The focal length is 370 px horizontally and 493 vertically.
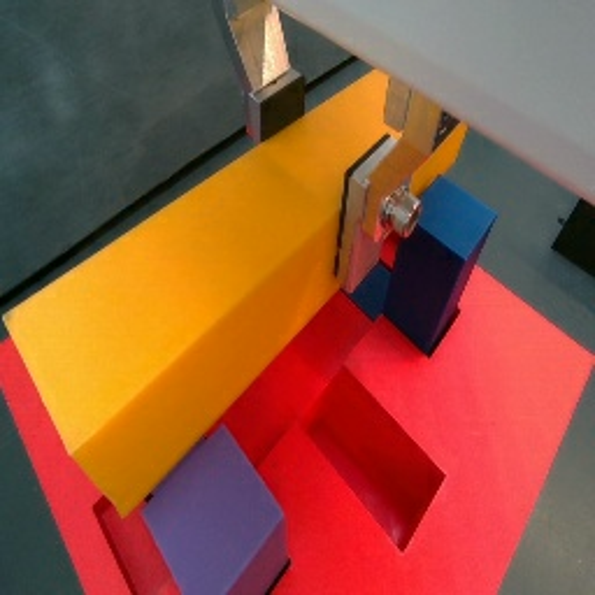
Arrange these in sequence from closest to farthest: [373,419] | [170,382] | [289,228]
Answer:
[170,382] < [289,228] < [373,419]

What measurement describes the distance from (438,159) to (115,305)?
14.1 cm

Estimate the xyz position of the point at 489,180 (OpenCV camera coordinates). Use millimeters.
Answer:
(188, -85, 342)

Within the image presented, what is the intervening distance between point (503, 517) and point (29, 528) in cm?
24.4

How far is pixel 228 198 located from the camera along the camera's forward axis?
11.5 centimetres

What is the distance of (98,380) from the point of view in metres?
0.082

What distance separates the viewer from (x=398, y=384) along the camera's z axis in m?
0.184

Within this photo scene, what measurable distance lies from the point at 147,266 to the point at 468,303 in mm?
177

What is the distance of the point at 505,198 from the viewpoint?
331 mm

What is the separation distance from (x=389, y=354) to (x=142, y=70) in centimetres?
28.1

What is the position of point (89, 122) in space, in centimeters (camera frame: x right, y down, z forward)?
(-16.6, -11.0, 29.8)

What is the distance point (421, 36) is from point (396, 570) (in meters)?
0.146

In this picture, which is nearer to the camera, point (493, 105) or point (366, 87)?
point (493, 105)

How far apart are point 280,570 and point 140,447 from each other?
79 millimetres

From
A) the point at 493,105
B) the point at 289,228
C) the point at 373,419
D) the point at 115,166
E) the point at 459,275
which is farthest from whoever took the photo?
the point at 115,166

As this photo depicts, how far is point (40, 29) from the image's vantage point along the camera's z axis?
28.0 cm

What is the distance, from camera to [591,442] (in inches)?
8.81

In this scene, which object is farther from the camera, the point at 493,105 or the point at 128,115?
the point at 128,115

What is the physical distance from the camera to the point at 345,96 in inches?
5.92

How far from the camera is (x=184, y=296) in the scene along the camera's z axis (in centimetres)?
9.5

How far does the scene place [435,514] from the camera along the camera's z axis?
15.5 cm

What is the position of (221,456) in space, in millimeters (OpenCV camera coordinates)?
(-21, 36, 112)

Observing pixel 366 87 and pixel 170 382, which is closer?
pixel 170 382
